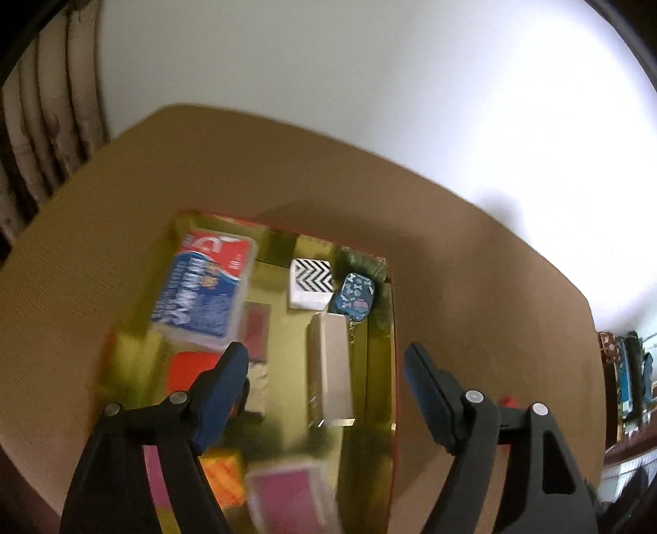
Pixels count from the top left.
- What's the depth to pixel x=449, y=76? Give it in inches. Just the number.
= 8.6
- Pick the farther one: pixel x=515, y=389 or pixel x=162, y=321.
= pixel x=515, y=389
- What is the depth value of pixel x=349, y=104? Give it in inches. Just the number.
= 12.7
- Pixel x=442, y=71 — depth? Give it in inches. Just the number.
= 8.5
- From pixel x=443, y=399, how far is pixel x=349, y=104? Give it in inches. Just the number.
= 15.4
- Quick one: depth of pixel x=443, y=399? Give it in inches. Just the number.
= 2.9
- What's the camera depth reading for pixel x=443, y=418? Give it in inches. Just the number.
= 2.7
